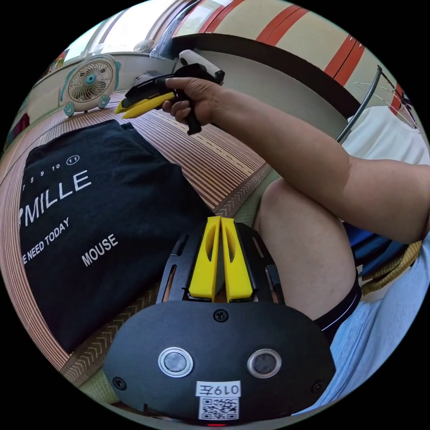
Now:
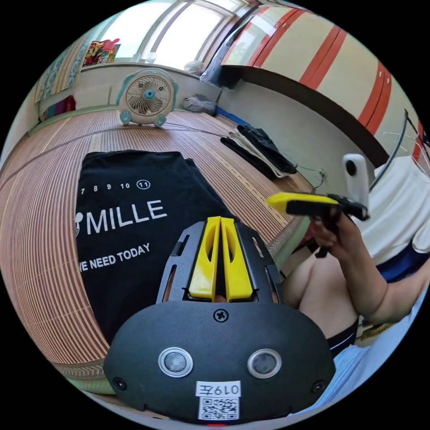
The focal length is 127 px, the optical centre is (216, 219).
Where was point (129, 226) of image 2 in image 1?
[54, 205]
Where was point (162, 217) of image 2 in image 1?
[86, 186]
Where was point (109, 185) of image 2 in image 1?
[42, 172]
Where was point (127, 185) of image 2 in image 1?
[57, 166]
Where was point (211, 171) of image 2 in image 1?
[154, 131]
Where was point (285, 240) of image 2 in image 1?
[253, 190]
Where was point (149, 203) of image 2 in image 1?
[75, 176]
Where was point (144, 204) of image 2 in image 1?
[71, 178]
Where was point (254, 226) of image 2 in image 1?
[207, 177]
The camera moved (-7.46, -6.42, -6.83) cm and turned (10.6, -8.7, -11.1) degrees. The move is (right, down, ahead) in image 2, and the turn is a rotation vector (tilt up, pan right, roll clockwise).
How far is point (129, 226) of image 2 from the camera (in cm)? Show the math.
Same point in image 1: (54, 205)
Lens distortion: too large to triangulate
Estimated depth ≈ 21.3 cm
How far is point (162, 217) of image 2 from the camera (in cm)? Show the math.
Same point in image 1: (86, 186)
Lens distortion: too large to triangulate
Estimated depth ≈ 25.7 cm
